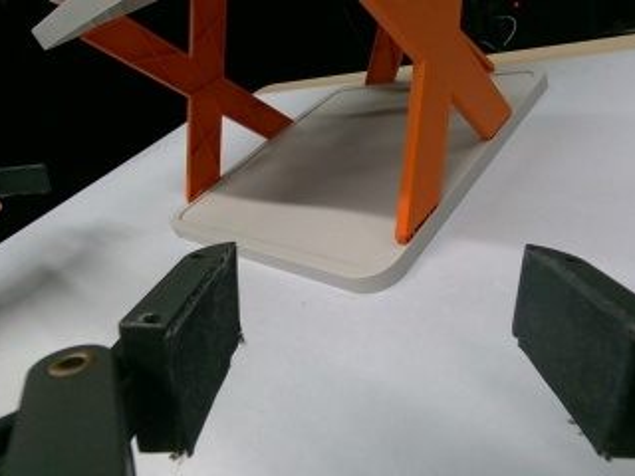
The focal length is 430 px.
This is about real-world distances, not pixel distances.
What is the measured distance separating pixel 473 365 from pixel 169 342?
0.466 feet

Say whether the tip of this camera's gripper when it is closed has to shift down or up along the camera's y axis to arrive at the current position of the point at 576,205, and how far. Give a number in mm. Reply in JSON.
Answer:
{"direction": "up", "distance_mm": 26}

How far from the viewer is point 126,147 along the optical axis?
3.897 feet

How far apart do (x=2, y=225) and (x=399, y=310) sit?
1.11 meters

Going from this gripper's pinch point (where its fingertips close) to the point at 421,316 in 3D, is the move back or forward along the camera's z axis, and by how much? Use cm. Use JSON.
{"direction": "forward", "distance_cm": 9.3}

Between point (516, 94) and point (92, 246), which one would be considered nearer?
point (516, 94)

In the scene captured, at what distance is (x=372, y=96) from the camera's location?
0.44m

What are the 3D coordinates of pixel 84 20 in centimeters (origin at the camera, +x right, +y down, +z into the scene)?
(-12.3, -11.5, 23.2)

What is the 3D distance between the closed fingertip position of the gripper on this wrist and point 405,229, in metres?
0.12

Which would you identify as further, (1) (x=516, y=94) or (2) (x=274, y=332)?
(1) (x=516, y=94)

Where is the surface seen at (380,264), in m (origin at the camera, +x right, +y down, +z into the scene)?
(0.033, 0.014, 0.228)

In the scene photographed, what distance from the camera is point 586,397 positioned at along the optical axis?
7.4cm

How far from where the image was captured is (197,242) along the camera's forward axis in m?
0.35

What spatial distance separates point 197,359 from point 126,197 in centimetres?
49.2

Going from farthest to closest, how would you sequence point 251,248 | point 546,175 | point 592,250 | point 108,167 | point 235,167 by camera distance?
point 108,167 → point 235,167 → point 251,248 → point 546,175 → point 592,250

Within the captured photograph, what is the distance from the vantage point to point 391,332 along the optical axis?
0.20m

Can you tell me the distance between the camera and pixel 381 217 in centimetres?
26.2

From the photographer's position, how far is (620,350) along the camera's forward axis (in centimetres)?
6.6

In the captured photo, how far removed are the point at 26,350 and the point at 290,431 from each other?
0.25 m

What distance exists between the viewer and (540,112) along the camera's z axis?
12.17 inches

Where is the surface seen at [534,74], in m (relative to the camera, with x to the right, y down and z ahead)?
(0.175, -0.132, 0.338)

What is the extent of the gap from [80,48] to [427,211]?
117.1 cm

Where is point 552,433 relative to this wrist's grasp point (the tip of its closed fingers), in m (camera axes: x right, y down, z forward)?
(0.067, 0.058, 0.030)

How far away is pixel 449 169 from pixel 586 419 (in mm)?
217

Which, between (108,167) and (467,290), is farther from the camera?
(108,167)

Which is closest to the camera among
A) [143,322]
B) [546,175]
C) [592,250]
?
[143,322]

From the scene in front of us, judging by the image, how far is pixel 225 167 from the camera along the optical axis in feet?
1.55
